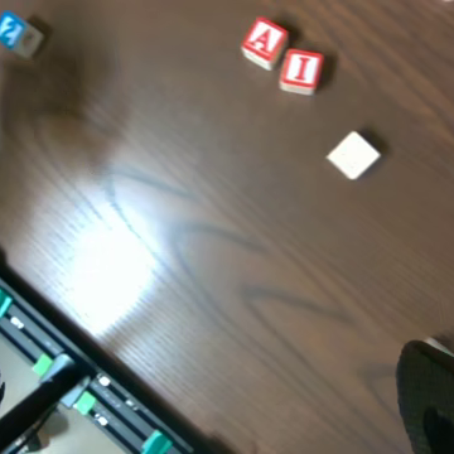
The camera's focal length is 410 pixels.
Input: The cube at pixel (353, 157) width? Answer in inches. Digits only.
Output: 1.2
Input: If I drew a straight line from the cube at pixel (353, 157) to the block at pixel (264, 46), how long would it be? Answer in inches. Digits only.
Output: 4.9
